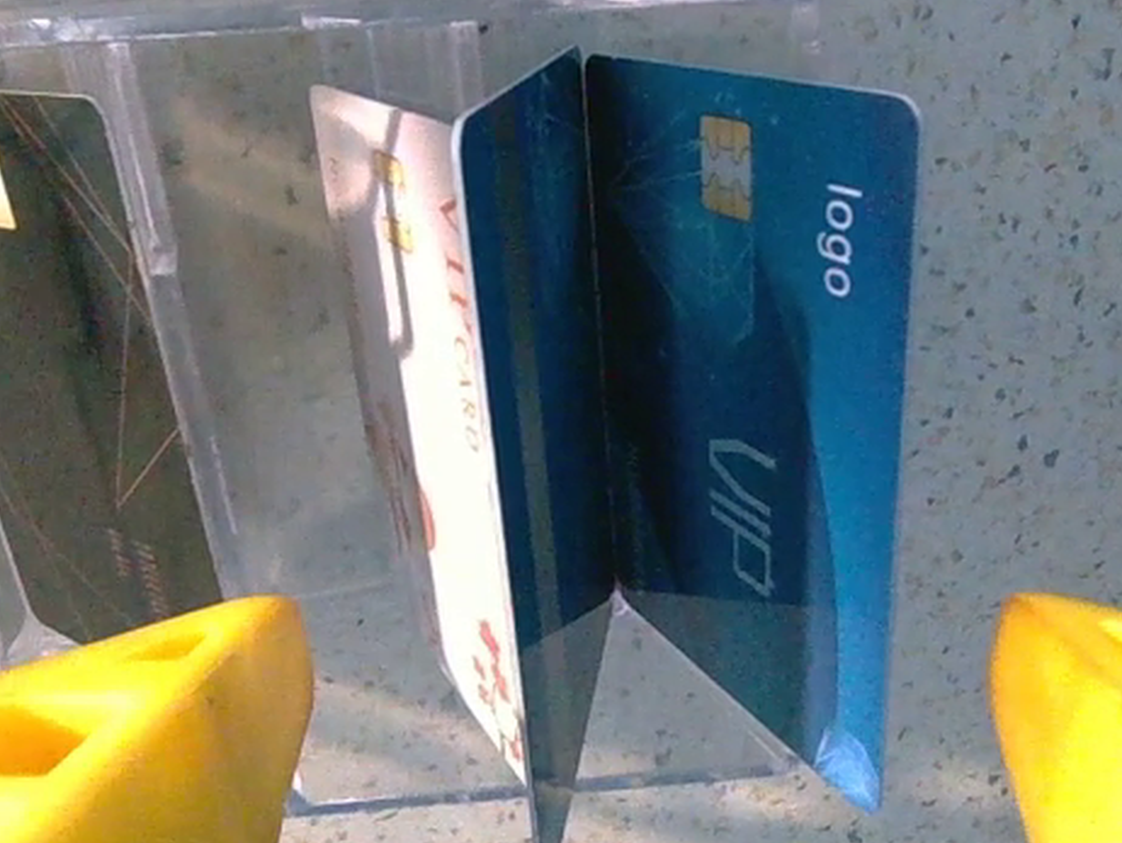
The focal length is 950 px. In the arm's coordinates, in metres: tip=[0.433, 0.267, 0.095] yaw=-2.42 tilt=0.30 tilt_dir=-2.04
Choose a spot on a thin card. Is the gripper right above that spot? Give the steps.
Thin card: at (3, 185)
Going straight down, the gripper lands at: (575, 474)
Gap right in the image: about -0.063 m
Gap up in the image: about 0.039 m
Image right, in the arm's axes = (cos(yaw), sin(yaw)) = (cos(-2.42), sin(-2.42)) = (-0.751, -0.661)
Image up, in the arm's axes = (-sin(yaw), cos(yaw)) = (0.661, -0.751)
Move = gap right * image right + gap up * image up = -0.063 * (-0.751, -0.661) + 0.039 * (0.661, -0.751) = (0.073, 0.012) m
Target = tip + move = (0.433, 0.267) + (0.073, 0.012) = (0.506, 0.279) m
Length of the move = sqrt(0.073^2 + 0.012^2) = 0.074 m
Lined up (within 0.02 m)? 0.074 >= 0.02, so no
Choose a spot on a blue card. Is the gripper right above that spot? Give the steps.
Blue card: at (754, 197)
Going straight down, the gripper lands at: (575, 474)
Gap right in the image: about 0.017 m
Gap up in the image: about 0.038 m
Image right, in the arm's axes = (cos(yaw), sin(yaw)) = (cos(-2.42), sin(-2.42)) = (-0.751, -0.661)
Image up, in the arm's axes = (-sin(yaw), cos(yaw)) = (0.661, -0.751)
Move = gap right * image right + gap up * image up = 0.017 * (-0.751, -0.661) + 0.038 * (0.661, -0.751) = (0.012, -0.040) m
Target = tip + move = (0.433, 0.267) + (0.012, -0.040) = (0.445, 0.227) m
Length of the move = sqrt(0.012^2 + (-0.040)^2) = 0.042 m
Lined up (within 0.02 m)? 0.042 >= 0.02, so no
